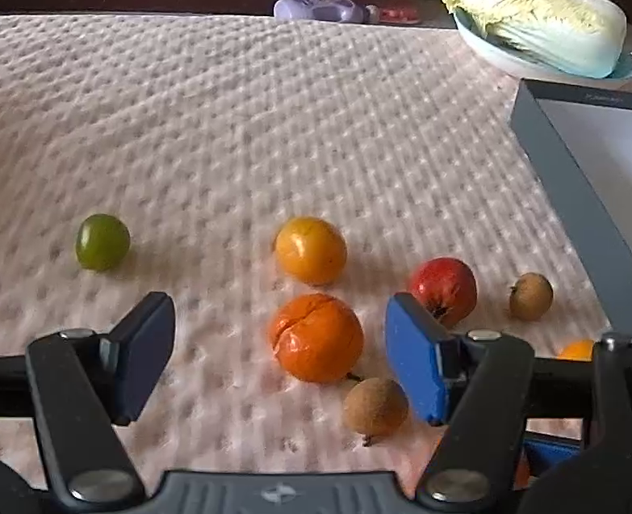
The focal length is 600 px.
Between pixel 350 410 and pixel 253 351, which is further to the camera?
pixel 253 351

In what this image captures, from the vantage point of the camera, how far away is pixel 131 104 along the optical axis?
0.424 meters

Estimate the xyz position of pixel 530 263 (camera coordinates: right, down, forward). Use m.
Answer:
(0.128, 0.006, 0.344)

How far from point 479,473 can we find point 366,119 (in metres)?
0.406

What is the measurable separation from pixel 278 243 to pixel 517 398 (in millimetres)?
231

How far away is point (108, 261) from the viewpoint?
0.289 meters

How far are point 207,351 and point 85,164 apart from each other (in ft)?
0.546

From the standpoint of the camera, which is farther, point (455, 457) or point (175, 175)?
point (175, 175)

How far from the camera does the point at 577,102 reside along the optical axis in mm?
456

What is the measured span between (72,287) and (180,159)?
0.129m

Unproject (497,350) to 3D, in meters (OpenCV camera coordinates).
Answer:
(0.033, 0.017, 0.105)

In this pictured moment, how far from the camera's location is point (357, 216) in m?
0.358

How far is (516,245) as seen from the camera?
356mm

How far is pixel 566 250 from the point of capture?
35.6cm

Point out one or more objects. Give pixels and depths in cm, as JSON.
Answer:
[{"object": "napa cabbage", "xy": [537, 27], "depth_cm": 53.4}, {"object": "lone green fruit", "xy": [103, 241], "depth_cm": 28.7}]

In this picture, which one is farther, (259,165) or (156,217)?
(259,165)

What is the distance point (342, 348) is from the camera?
0.833 feet

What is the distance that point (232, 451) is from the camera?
0.235m
